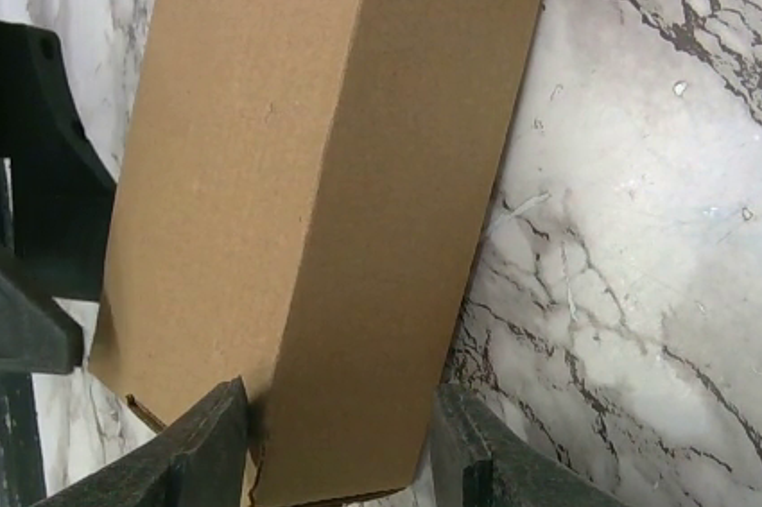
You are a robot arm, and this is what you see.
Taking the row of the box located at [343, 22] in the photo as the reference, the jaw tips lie below it.
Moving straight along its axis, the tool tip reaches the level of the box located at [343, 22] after 0.047m.
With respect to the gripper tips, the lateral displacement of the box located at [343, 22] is 0.002m right.
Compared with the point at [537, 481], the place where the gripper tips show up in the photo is higher.
